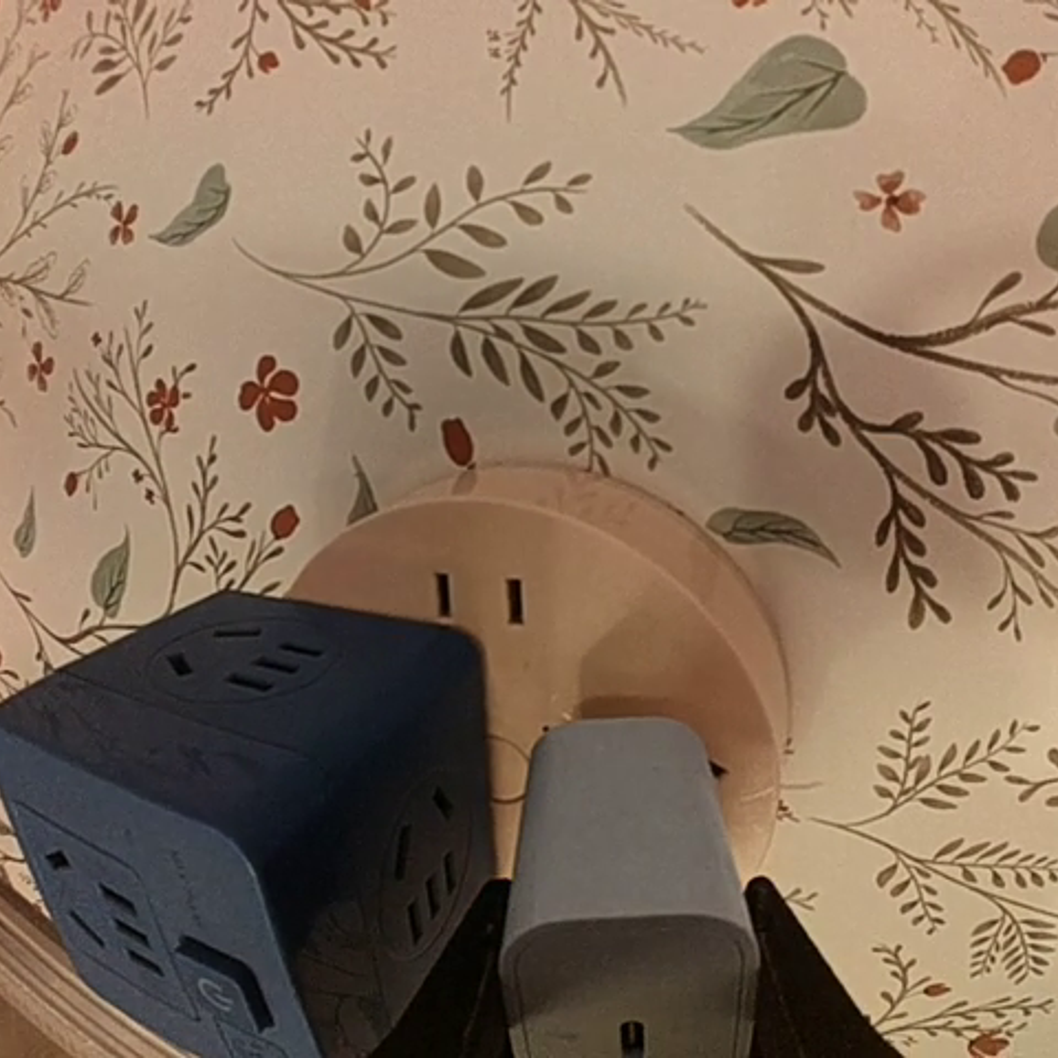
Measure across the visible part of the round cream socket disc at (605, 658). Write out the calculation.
Actual size ≈ 5.3 cm
Edges: (492, 746), (732, 562)
Size in the image = sqrt((732 - 492)^2 + (746 - 562)^2) = 302 px
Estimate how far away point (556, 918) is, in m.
0.067
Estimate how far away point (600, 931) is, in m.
0.067
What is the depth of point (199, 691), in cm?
9.2
